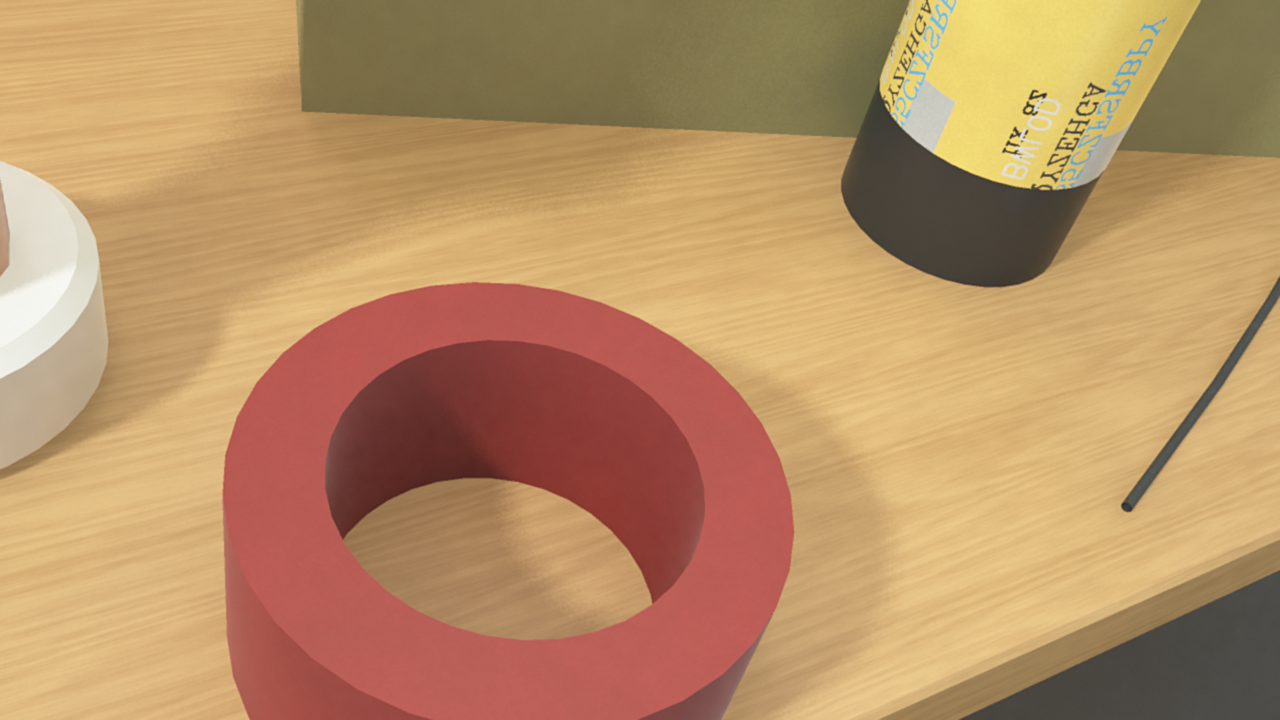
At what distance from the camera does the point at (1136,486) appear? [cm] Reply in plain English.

Close to 36 centimetres.

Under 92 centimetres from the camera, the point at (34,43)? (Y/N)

Y

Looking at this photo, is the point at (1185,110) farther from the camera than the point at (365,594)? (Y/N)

Y

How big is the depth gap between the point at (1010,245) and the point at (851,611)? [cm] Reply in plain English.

Close to 9 centimetres.

